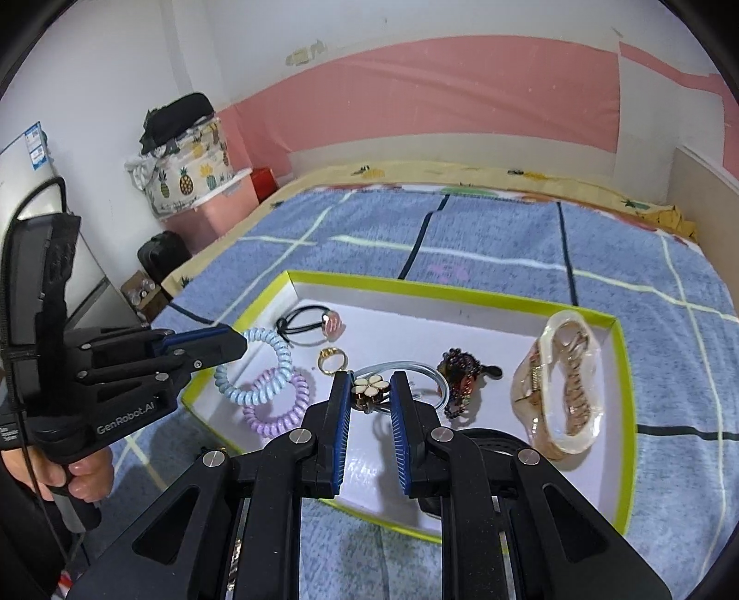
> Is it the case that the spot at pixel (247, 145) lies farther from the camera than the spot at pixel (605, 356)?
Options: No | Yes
Yes
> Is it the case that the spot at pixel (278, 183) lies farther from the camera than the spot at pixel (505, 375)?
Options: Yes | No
Yes
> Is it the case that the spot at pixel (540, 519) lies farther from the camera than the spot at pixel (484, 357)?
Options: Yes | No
No
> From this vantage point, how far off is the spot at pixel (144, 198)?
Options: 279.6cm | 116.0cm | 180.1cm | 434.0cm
116.0cm
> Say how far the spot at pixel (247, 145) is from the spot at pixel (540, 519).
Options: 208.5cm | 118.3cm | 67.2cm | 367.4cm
208.5cm
